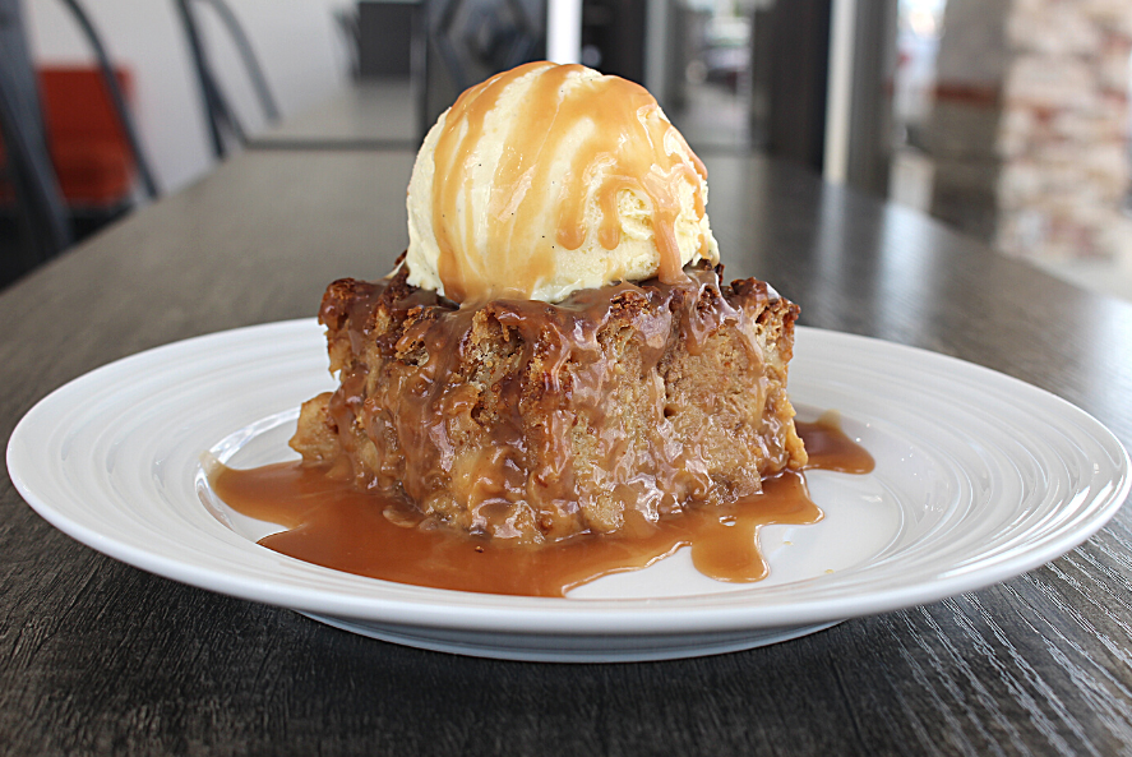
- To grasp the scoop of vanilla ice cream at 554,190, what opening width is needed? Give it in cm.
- 6.2 centimetres
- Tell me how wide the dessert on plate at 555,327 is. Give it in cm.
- 9.8 centimetres
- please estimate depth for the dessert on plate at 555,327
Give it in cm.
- 30.5 centimetres
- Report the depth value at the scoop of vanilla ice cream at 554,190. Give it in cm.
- 32.0 centimetres
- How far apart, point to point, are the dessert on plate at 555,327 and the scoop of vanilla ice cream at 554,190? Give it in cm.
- 3.2 centimetres
